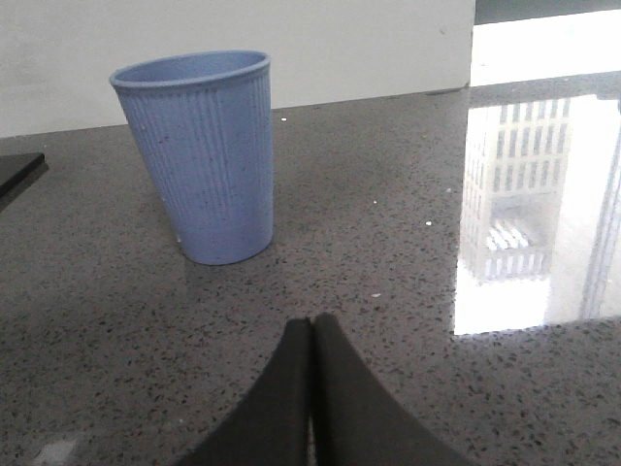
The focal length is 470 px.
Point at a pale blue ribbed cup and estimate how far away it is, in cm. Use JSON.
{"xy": [199, 155], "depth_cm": 23.2}
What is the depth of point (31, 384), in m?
0.20
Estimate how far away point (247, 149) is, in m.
0.24
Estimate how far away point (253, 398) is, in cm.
7.9
